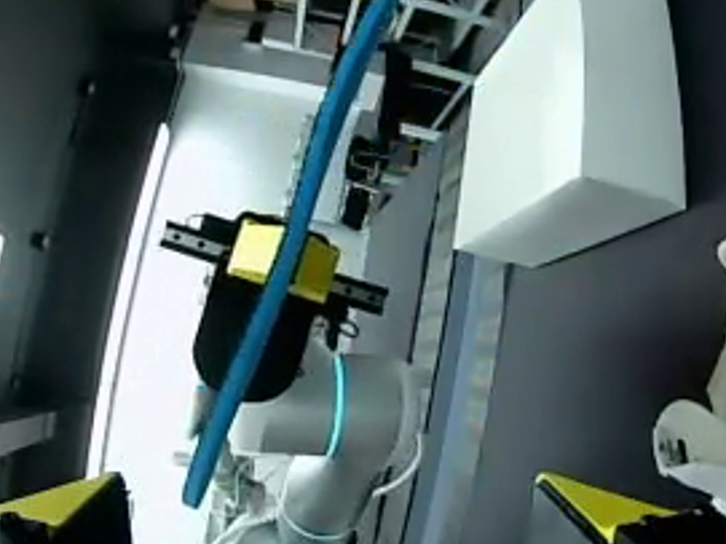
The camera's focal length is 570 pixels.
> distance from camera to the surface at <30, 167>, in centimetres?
395.4cm
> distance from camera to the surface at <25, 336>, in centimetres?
441.7cm
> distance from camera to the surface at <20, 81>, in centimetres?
343.5cm
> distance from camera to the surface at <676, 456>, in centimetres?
28.4cm
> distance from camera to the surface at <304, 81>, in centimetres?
505.9cm
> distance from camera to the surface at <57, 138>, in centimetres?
431.0cm
